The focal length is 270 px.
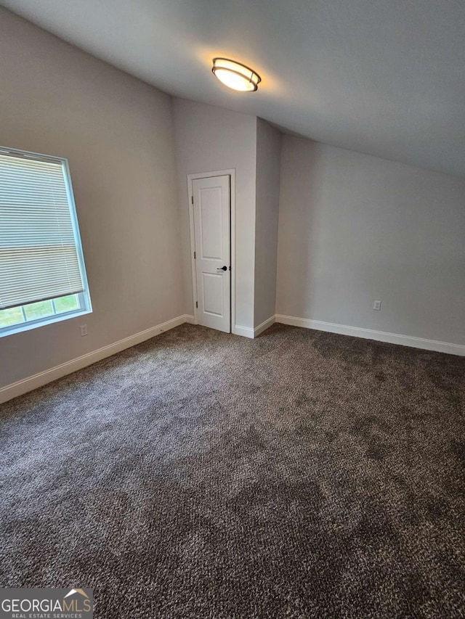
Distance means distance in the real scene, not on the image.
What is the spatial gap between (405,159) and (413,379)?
216cm

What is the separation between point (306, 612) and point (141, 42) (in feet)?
11.2

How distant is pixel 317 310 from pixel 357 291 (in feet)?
1.91

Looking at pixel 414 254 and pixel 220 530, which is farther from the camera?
pixel 414 254

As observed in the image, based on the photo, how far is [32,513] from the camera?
1.42 metres

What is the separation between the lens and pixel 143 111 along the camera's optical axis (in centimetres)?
305

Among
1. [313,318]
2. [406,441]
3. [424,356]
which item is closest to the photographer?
[406,441]

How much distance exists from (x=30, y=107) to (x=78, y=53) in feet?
2.45

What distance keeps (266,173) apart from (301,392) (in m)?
2.51

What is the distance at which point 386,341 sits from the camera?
3.42 metres

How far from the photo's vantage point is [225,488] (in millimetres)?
1529

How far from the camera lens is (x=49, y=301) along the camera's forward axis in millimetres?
2633

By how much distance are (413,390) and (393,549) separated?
154 centimetres

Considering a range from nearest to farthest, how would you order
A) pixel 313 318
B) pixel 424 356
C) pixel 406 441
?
pixel 406 441 → pixel 424 356 → pixel 313 318

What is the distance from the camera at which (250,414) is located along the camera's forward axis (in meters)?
2.13

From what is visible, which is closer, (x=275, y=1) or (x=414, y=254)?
(x=275, y=1)

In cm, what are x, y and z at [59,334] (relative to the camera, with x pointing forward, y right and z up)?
(264, -169, -25)

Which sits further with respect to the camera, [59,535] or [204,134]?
[204,134]

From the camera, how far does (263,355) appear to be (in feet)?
10.1

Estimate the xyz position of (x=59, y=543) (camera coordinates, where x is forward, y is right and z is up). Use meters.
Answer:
(1.27, -0.82, -1.11)

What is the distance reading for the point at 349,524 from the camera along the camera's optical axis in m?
1.35

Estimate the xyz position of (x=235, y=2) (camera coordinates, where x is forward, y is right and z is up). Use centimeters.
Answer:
(117, 1, 133)

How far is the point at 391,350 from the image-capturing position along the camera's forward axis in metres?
3.18
